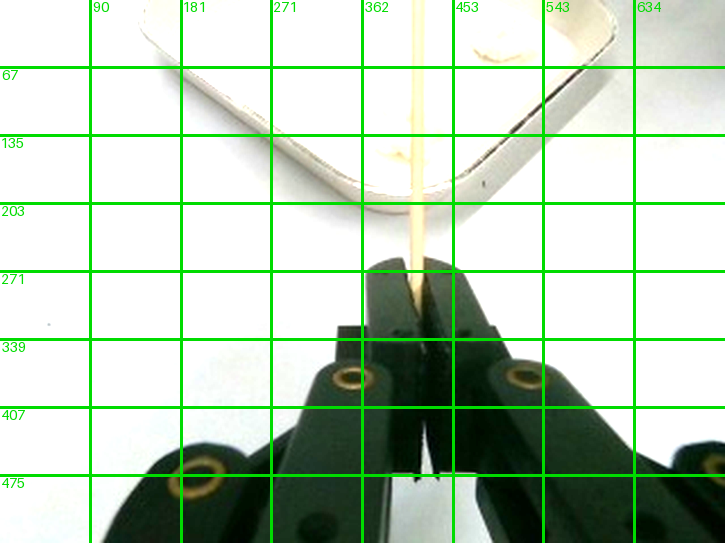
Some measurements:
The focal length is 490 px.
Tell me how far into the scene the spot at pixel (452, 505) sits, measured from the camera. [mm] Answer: 118 millimetres.
